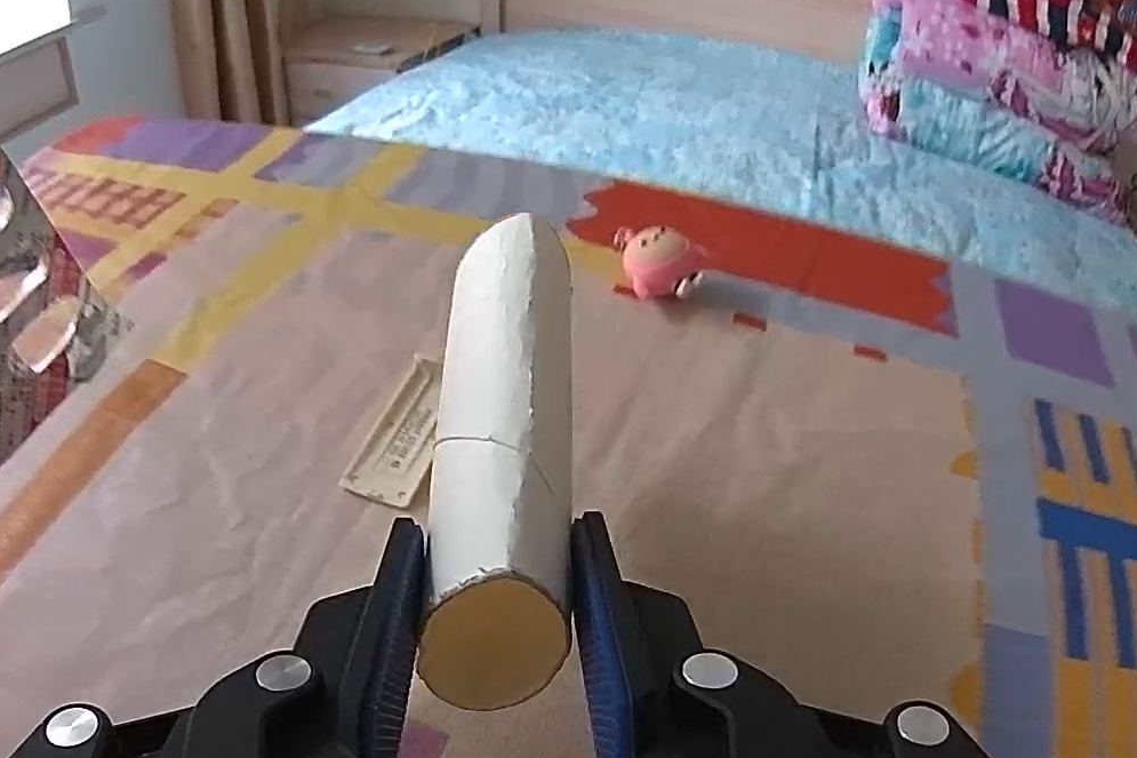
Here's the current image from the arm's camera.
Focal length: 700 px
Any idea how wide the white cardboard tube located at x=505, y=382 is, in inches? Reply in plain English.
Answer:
The estimated width of the white cardboard tube located at x=505, y=382 is 0.9 inches.
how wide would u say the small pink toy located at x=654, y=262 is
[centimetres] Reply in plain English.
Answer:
Side to side, the width of the small pink toy located at x=654, y=262 is about 3.3 centimetres.
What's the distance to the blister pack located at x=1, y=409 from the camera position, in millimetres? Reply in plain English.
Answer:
From where the picture was taken, the blister pack located at x=1, y=409 is about 130 millimetres away.
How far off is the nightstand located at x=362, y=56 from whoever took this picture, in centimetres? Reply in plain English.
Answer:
Relative to the camera, the nightstand located at x=362, y=56 sits at a depth of 163.8 centimetres.
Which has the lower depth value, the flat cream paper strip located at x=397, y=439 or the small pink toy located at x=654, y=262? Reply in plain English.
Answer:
For the flat cream paper strip located at x=397, y=439 versus the small pink toy located at x=654, y=262, closer to the camera is the flat cream paper strip.
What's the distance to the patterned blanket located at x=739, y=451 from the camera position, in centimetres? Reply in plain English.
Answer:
From the lens, the patterned blanket located at x=739, y=451 is about 21.7 centimetres away.
